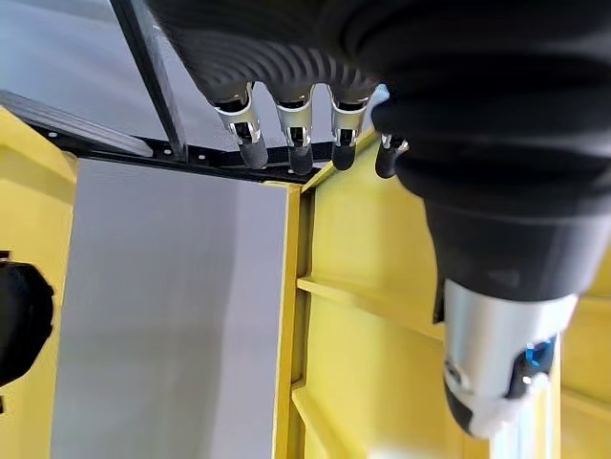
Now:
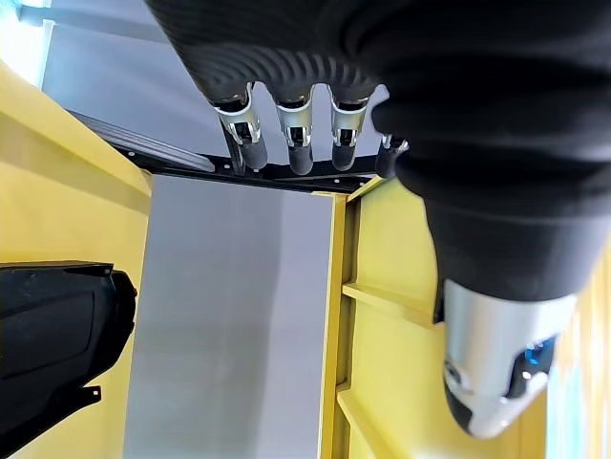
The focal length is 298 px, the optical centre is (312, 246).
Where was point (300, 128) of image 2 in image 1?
on the gripper
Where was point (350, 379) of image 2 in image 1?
[306, 376]
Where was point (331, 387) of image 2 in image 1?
[286, 386]
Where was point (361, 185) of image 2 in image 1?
[313, 174]
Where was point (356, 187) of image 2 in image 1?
[309, 177]
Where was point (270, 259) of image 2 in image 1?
[222, 255]
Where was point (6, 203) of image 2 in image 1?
out of view
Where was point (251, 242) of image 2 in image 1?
[200, 236]
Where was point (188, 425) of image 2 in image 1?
[130, 437]
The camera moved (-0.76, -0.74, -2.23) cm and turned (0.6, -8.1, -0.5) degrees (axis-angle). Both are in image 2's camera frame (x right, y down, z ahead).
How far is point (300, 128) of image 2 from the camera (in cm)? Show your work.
In image 1: it moves with the camera, so can't triangulate
Depth by eye ≈ 15.9 cm
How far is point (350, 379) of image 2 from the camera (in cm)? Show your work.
In image 1: (306, 376)
Lens distortion: small
With the camera's turn undone = (306, 376) rotated by (-0.6, 8.1, 0.5) degrees = (347, 381)
Shift in x = 347 − 350 = -3 px, too small to triangulate
Depth by eye ≈ 47.0 cm
